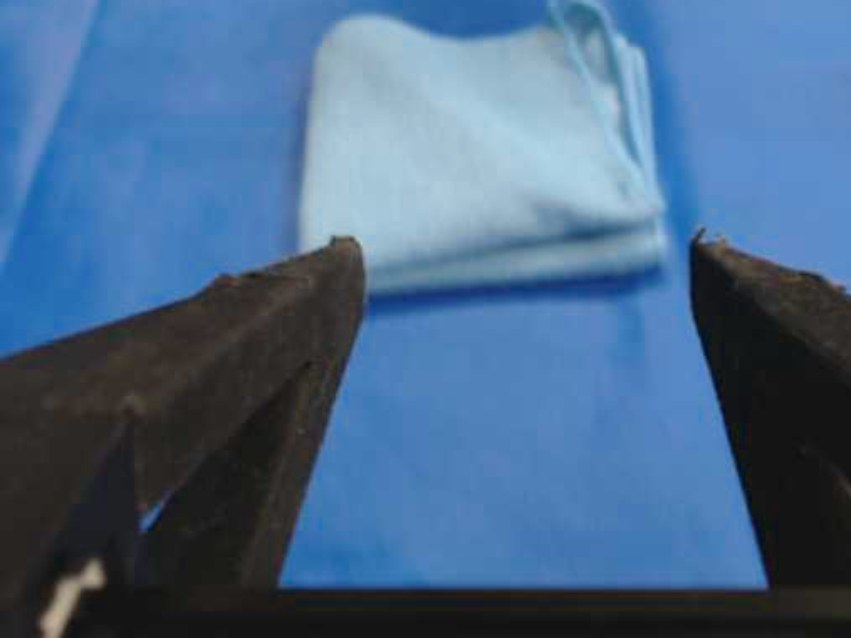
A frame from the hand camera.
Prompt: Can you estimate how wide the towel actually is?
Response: Looks like 15 centimetres.

